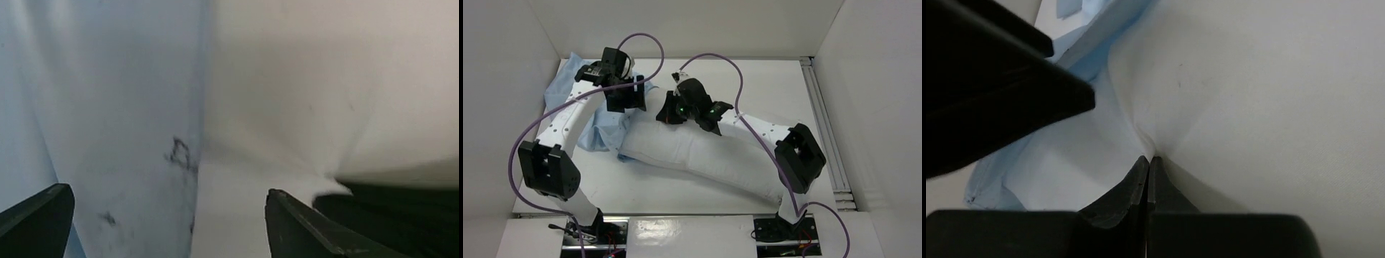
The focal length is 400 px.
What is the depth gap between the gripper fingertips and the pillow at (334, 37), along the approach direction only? 63 millimetres
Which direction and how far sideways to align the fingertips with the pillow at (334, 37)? right by 70 millimetres
